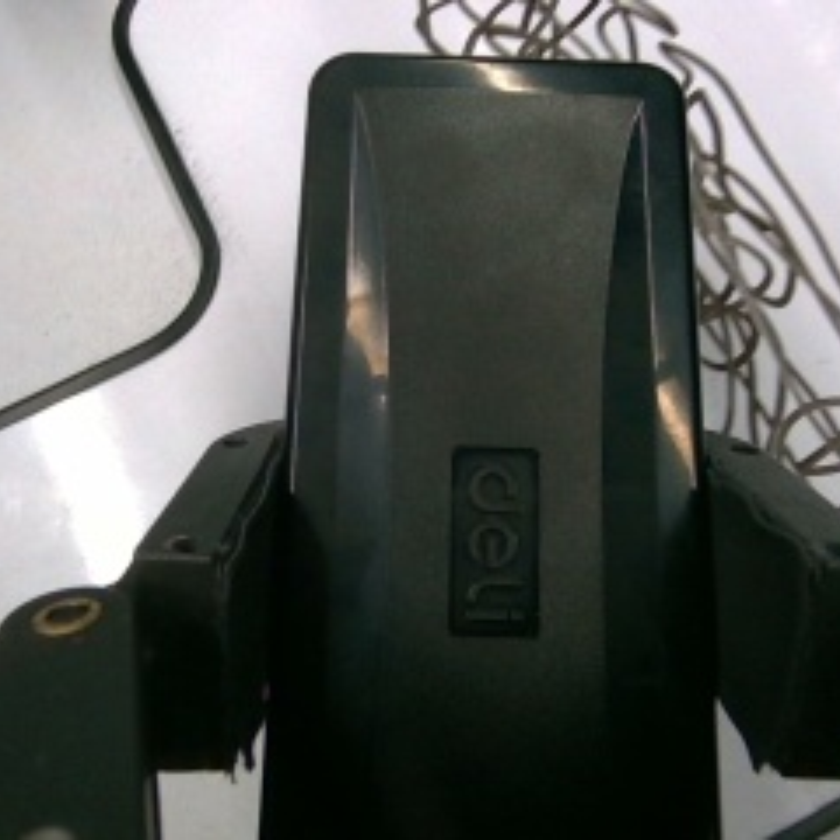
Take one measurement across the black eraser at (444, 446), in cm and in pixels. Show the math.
Actual size ≈ 4.2 cm
Endpoints: (288, 446), (698, 446)
Apparent size = 698 - 288 = 410 px
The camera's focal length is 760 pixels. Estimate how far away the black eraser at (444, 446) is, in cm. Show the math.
Depth = focal length * actual size / apparent size = 760 * 4.2 / 410 = 7.8 cm
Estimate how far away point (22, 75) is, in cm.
16.5
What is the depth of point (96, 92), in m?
0.163
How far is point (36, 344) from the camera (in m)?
0.148
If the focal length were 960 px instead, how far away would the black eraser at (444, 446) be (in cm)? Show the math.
Depth = focal length * actual size / apparent size = 960 * 4.2 / 410 = 9.8 cm
